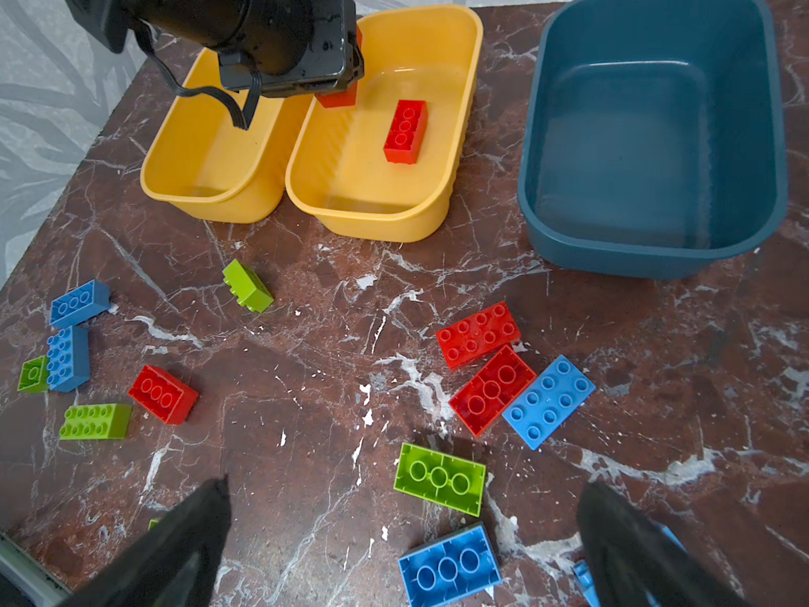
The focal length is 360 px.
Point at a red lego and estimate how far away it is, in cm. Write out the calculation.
Location: (504, 375)
Endpoints: (462, 420), (521, 359)
Size in the image = sqrt((521 - 462)^2 + (420 - 359)^2) = 85 px
Physical size ≈ 6.5 cm
Distance from the camera = focal length * physical size / size in the image = 360 * 6.5 / 85 = 27.5 cm
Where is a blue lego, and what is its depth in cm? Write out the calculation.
Location: (449, 568)
Endpoints: (405, 586), (492, 551)
Size in the image = sqrt((492 - 405)^2 + (586 - 551)^2) = 94 px
Physical size ≈ 6.5 cm
Distance from the camera = focal length * physical size / size in the image = 360 * 6.5 / 94 = 24.9 cm
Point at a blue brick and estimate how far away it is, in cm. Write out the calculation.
Location: (561, 388)
Endpoints: (517, 432), (579, 370)
Size in the image = sqrt((579 - 517)^2 + (432 - 370)^2) = 88 px
Physical size ≈ 6.3 cm
Distance from the camera = focal length * physical size / size in the image = 360 * 6.3 / 88 = 25.8 cm
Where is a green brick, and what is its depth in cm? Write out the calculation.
Location: (434, 476)
Endpoints: (397, 467), (482, 491)
Size in the image = sqrt((482 - 397)^2 + (491 - 467)^2) = 88 px
Physical size ≈ 6.5 cm
Distance from the camera = focal length * physical size / size in the image = 360 * 6.5 / 88 = 26.6 cm
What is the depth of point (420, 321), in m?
0.332
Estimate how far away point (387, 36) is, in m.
0.407
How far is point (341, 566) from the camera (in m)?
0.280
